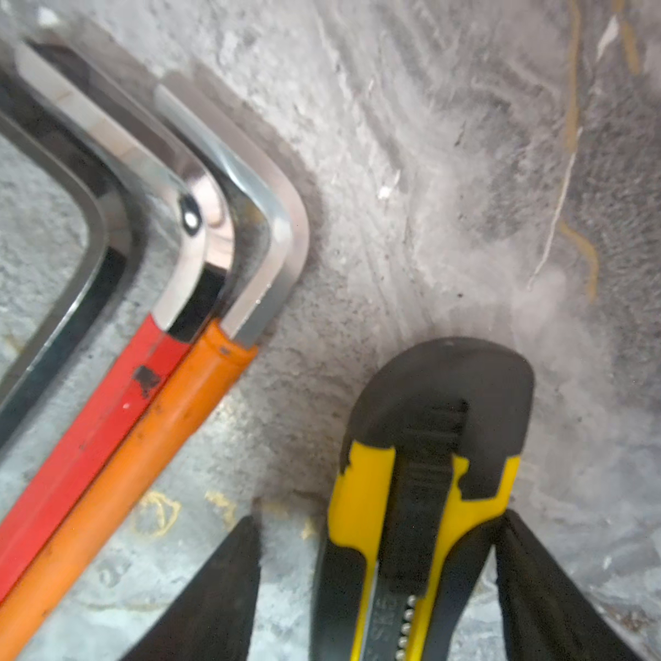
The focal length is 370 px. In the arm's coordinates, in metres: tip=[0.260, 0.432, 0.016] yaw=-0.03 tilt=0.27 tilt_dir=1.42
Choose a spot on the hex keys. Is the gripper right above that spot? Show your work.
Hex keys: at (187, 229)
Spot straight below the gripper: (366, 535)
Offset right in the picture ≈ -0.035 m
Offset up in the picture ≈ 0.071 m
Picture right, in the arm's axes = (cos(yaw), sin(yaw)) = (cos(-0.03), sin(-0.03)) = (1.000, -0.030)
Picture up, in the arm's axes = (-sin(yaw), cos(yaw)) = (0.030, 1.000)
Move = offset right × picture right + offset up × picture up = -0.035 × (1.000, -0.030) + 0.071 × (0.030, 1.000) = (-0.033, 0.072) m
Target = tip + move = (0.260, 0.432) + (-0.033, 0.072) = (0.227, 0.504) m
Length of the move = √((-0.033)² + 0.072²) = 0.079 m
Lined up (within 0.02 m)? 0.079 ≥ 0.02, so no
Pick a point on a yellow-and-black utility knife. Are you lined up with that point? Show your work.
Yellow-and-black utility knife: at (417, 515)
Spot straight below the gripper: (366, 535)
Offset right in the picture ≈ 0.011 m
Offset up in the picture ≈ 0.015 m
Picture right, in the arm's axes = (cos(yaw), sin(yaw)) = (cos(-0.03), sin(-0.03)) = (1.000, -0.030)
Picture up, in the arm's axes = (-sin(yaw), cos(yaw)) = (0.030, 1.000)
Move = offset right × picture right + offset up × picture up = 0.011 × (1.000, -0.030) + 0.015 × (0.030, 1.000) = (0.011, 0.015) m
Target = tip + move = (0.260, 0.432) + (0.011, 0.015) = (0.271, 0.447) m
Length of the move = √(0.011² + 0.015²) = 0.019 m
Lined up (within 0.02 m)? 0.019 < 0.02, so yes
